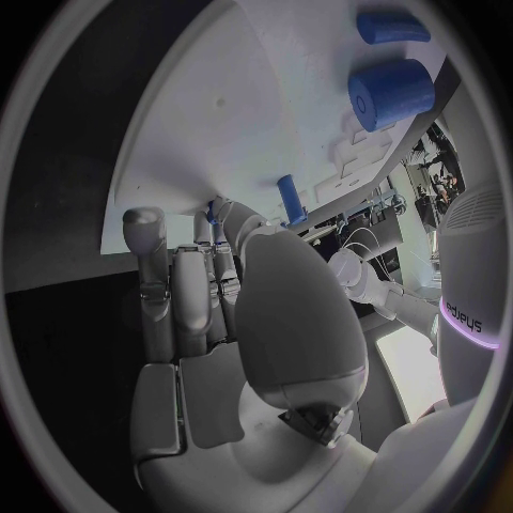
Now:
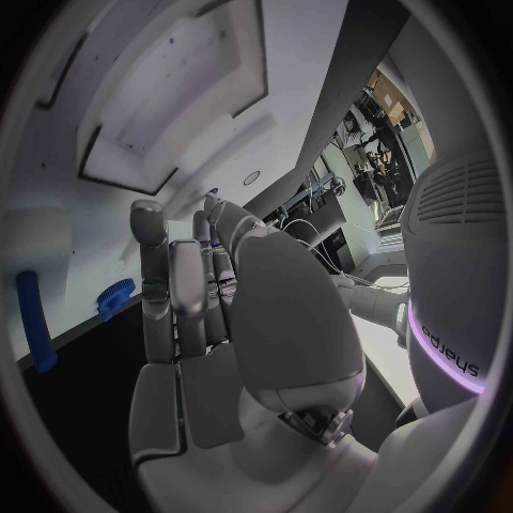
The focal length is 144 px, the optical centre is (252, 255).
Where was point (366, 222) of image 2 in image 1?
[422, 251]
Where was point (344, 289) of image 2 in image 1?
[393, 294]
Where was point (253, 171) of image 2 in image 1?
[355, 179]
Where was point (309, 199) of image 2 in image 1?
[370, 211]
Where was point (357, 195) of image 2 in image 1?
[417, 219]
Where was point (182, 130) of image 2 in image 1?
[359, 163]
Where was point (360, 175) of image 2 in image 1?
[422, 198]
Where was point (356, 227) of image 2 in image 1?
[412, 254]
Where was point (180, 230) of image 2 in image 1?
[309, 200]
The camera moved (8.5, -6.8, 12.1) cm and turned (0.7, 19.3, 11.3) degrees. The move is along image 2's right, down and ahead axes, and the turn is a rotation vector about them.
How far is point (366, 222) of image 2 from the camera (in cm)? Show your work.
In image 1: (422, 251)
Lens distortion: too large to triangulate
Depth by eye ~ 288.2 cm
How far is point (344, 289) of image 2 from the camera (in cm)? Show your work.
In image 1: (393, 294)
Lens distortion: too large to triangulate
Depth by eye ~ 44.3 cm
